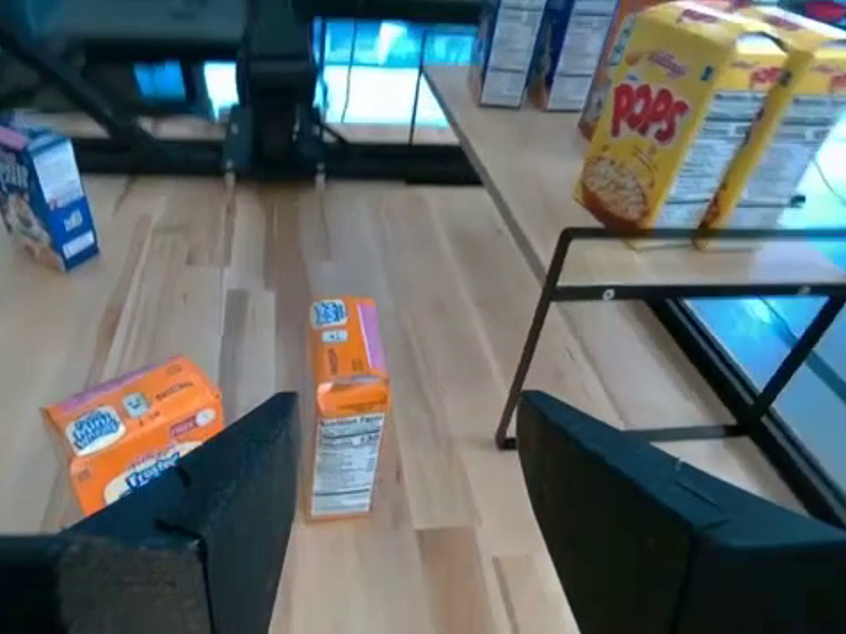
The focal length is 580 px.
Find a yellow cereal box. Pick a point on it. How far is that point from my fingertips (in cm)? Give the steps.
Where the fingertips would meet: pixel (418, 413), depth ≈ 10.9 cm
Yellow cereal box: pixel (702, 59), depth ≈ 30.0 cm
Ahead = object depth − fingertip depth = 30.0 − 10.9 = 19.1 cm
Right of the fingertips ≈ 16.8 cm
Down from the fingertips ≈ -15.3 cm
Straight-line distance = √(ahead² + right² + down²) = √(19.1² + 16.8² + (-15.3)²) = 29.7 cm
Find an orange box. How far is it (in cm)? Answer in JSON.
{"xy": [127, 427], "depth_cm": 25.7}
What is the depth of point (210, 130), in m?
0.773
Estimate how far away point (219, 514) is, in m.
0.065
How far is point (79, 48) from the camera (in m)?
0.907
